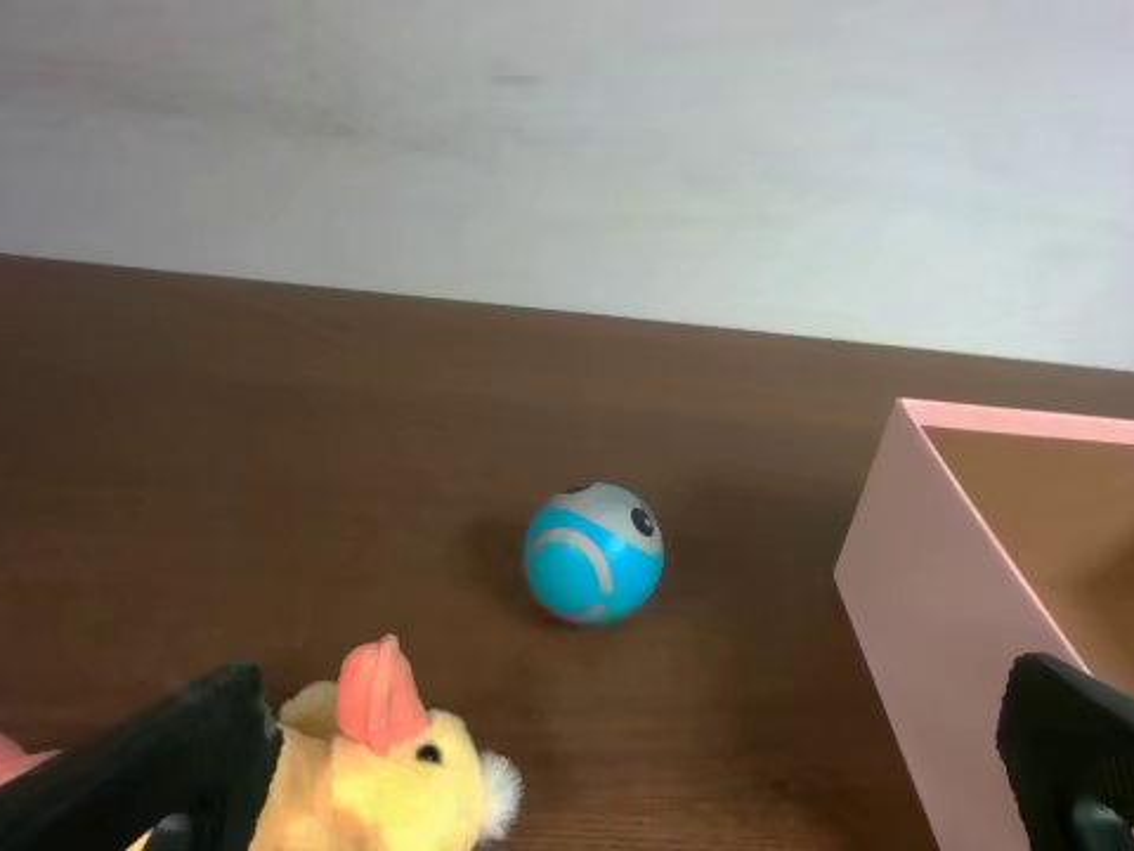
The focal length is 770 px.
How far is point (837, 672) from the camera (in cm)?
32.6
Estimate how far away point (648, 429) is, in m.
0.477
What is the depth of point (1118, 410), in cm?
61.0
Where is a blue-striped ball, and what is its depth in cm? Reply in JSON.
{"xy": [591, 554], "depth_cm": 29.8}
